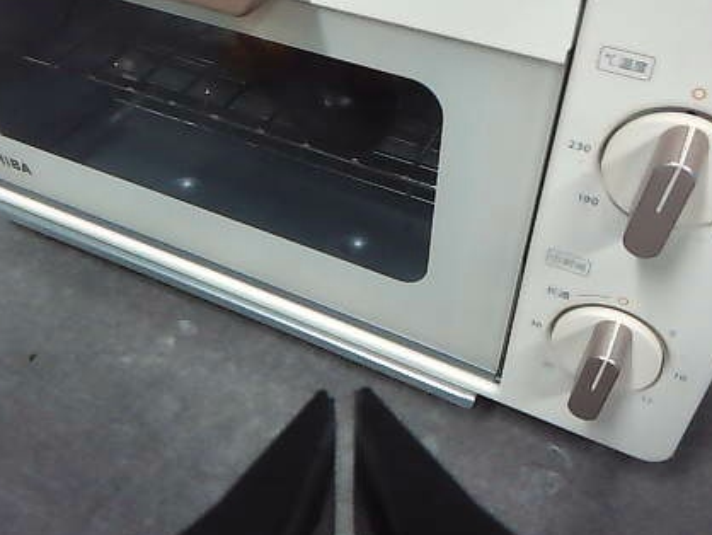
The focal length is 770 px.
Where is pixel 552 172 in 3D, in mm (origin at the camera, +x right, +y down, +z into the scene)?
(56, -27, 220)

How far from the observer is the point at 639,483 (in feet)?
1.01

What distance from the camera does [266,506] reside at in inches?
3.36

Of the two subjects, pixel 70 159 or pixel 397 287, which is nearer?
pixel 397 287

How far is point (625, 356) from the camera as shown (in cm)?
25.0

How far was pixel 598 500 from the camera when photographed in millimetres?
304

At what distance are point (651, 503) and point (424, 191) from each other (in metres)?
0.15

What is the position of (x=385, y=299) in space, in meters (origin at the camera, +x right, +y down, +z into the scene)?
(0.012, 0.012, 0.300)

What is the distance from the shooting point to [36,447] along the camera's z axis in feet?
1.03

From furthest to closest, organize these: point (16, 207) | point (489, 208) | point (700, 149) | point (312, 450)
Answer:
point (16, 207) > point (489, 208) > point (700, 149) > point (312, 450)

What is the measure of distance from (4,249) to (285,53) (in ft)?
0.73

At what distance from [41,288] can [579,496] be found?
10.32 inches

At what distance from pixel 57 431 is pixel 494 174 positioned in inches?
8.26

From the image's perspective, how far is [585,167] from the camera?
0.21m

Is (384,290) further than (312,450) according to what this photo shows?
Yes

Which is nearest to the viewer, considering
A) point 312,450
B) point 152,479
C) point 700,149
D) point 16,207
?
point 312,450

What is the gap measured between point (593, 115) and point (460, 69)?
0.04 m

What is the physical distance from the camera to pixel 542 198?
0.23 metres

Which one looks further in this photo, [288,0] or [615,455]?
[615,455]

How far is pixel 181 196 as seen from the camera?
325 millimetres

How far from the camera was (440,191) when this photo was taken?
249 millimetres

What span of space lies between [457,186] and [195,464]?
0.16 meters

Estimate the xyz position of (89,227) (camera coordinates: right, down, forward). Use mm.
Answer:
(-127, -19, 364)
